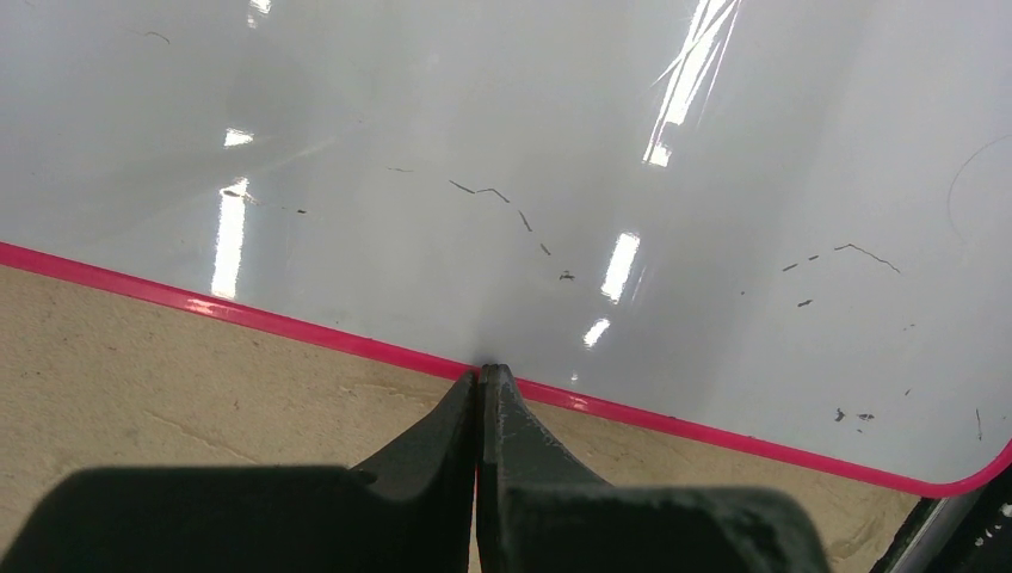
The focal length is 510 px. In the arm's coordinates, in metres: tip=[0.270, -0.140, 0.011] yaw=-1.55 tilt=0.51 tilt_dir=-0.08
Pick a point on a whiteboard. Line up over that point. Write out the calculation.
Whiteboard: pixel (501, 143)
Going straight down, the gripper lands at: (486, 366)
Offset right in the picture ≈ 0.004 m
Offset up in the picture ≈ 0.064 m
Picture right, in the arm's axes = (cos(yaw), sin(yaw)) = (cos(-1.55), sin(-1.55)) = (0.021, -1.000)
Picture up, in the arm's axes = (-sin(yaw), cos(yaw)) = (1.000, 0.021)
Move = offset right * picture right + offset up * picture up = 0.004 * (0.021, -1.000) + 0.064 * (1.000, 0.021) = (0.064, -0.003) m
New position = tip + move = (0.270, -0.140) + (0.064, -0.003) = (0.334, -0.143) m
Length of the move = sqrt(0.064^2 + (-0.003)^2) = 0.064 m
Already lined up (within 0.02 m)? 0.064 >= 0.02, so no
